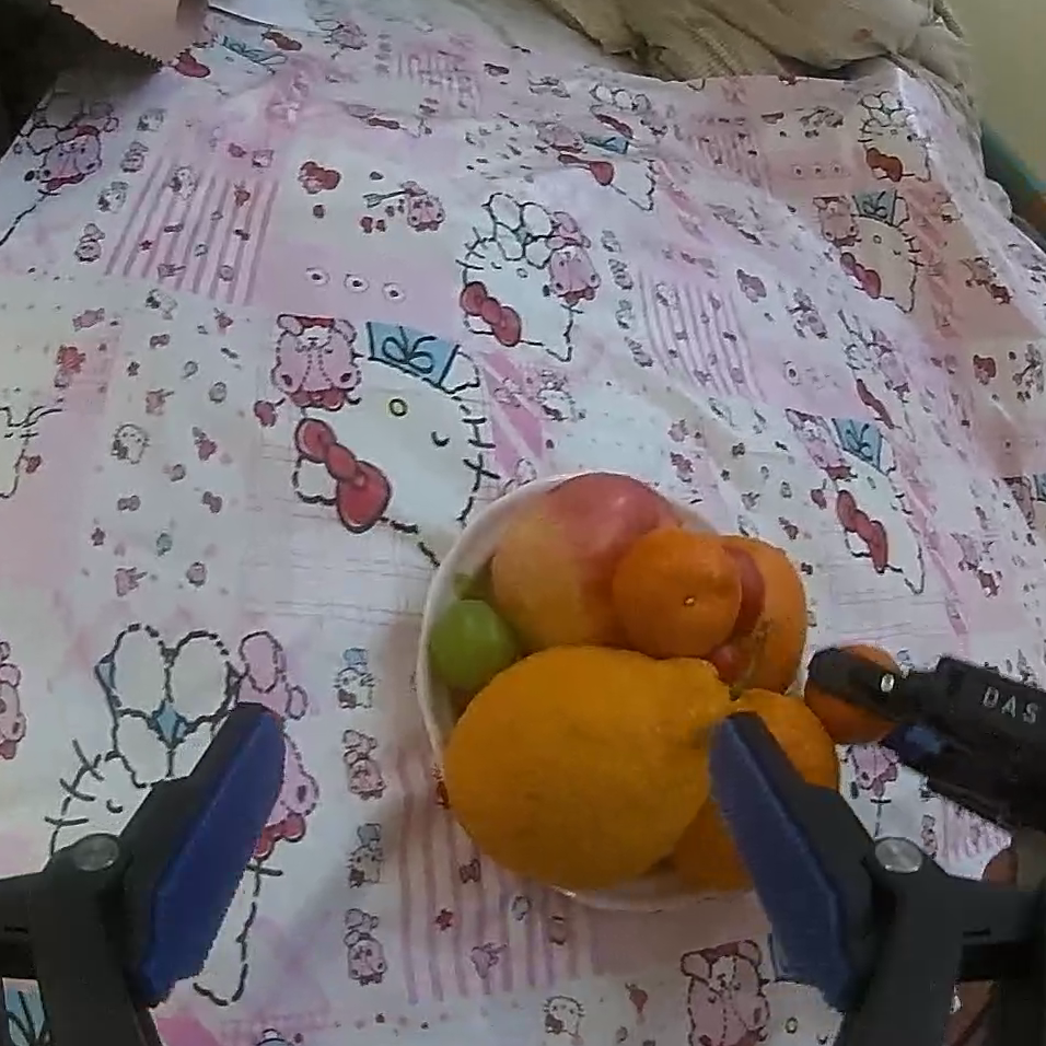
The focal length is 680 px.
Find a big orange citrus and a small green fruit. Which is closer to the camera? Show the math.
Big orange citrus: at (579, 770), depth ≈ 18.5 cm
Small green fruit: at (475, 637), depth ≈ 24.4 cm
Comparison: 18.5 < 24.4
Answer: big orange citrus
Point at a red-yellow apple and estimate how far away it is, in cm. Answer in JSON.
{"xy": [560, 551], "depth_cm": 24.5}
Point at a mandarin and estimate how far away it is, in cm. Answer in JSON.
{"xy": [676, 593], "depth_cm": 21.3}
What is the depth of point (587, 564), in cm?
24.1
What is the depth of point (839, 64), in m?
0.599
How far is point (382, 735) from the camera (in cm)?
25.1
